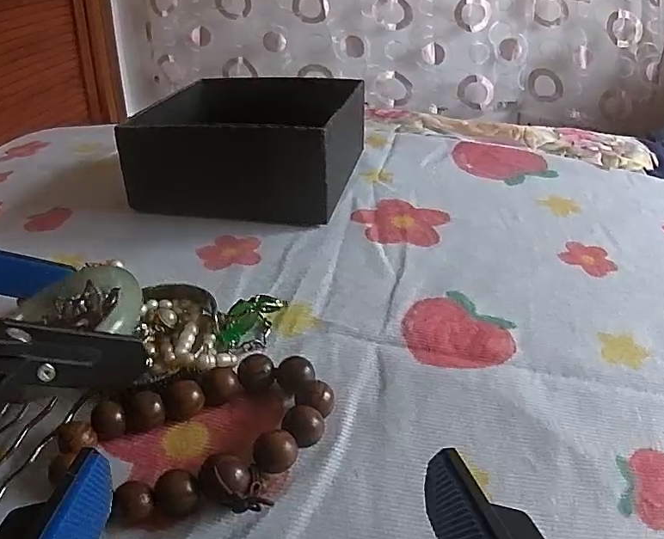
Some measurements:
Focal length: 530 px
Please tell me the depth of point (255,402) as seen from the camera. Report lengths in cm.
18.5cm

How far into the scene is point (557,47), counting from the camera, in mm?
1832mm

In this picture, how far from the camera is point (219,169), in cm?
28.8cm

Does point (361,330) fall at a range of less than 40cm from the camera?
Yes

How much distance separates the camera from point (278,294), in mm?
241mm

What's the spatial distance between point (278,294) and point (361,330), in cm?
4.5cm

